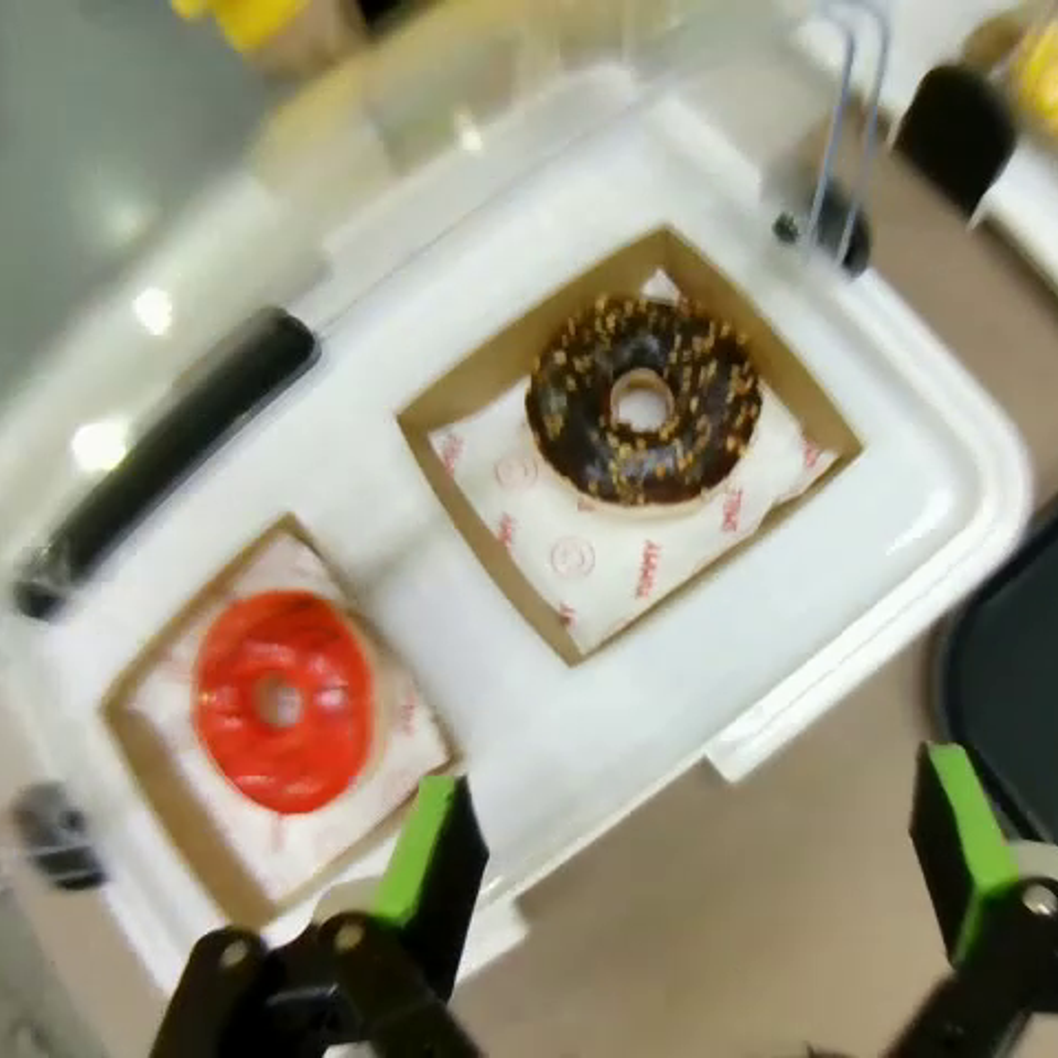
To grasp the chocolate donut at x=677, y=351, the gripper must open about 9.1 cm.
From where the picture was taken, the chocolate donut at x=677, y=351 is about 30.7 cm away.
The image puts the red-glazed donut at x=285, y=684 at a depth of 29.9 cm.
